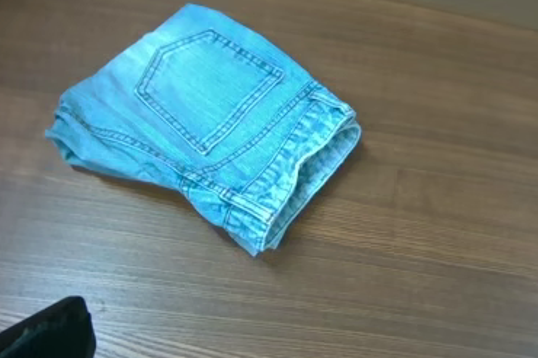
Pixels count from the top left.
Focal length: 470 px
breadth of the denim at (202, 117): 265 mm
